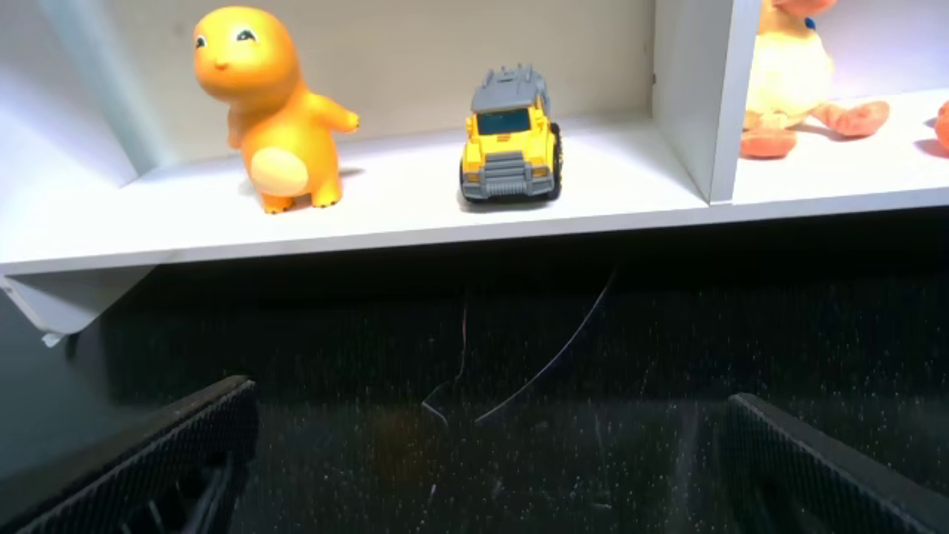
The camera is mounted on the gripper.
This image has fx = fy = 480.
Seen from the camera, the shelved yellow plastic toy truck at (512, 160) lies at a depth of 0.28 m.
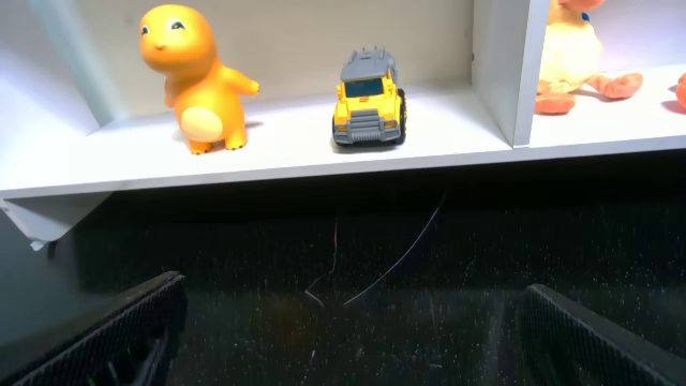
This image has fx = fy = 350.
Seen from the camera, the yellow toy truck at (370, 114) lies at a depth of 0.28 m.
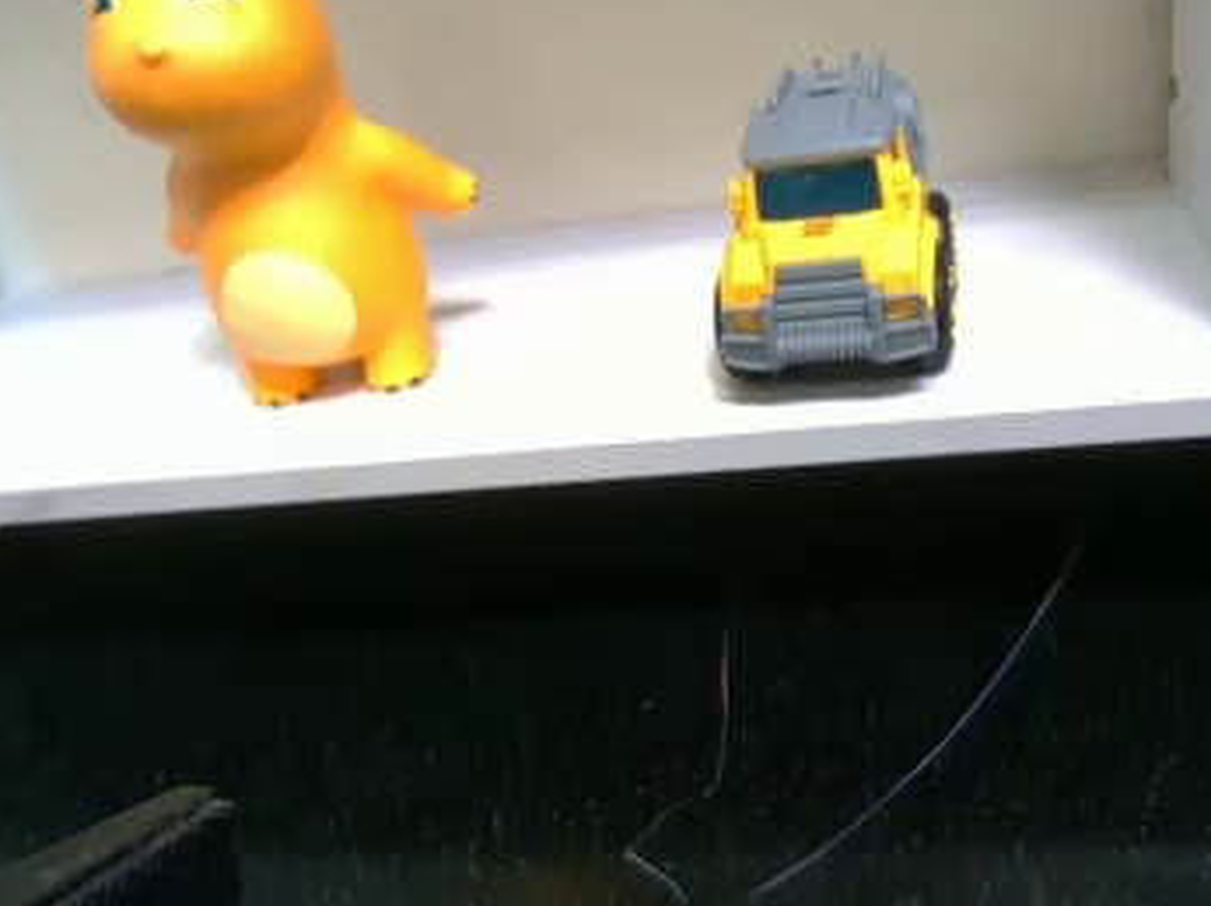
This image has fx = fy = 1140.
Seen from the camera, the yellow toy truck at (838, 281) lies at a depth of 0.28 m.
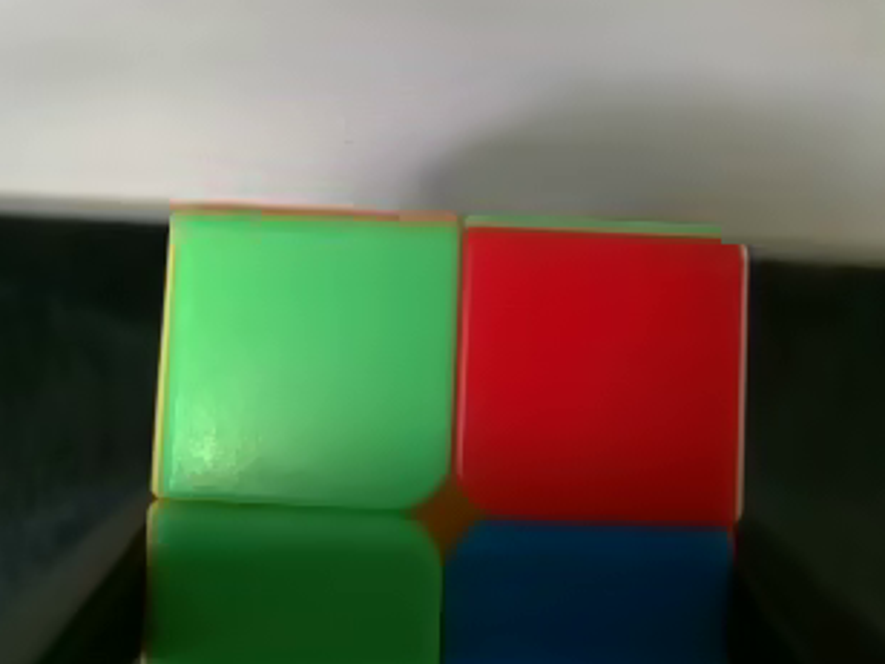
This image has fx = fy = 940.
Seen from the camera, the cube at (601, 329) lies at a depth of 0.08 m.
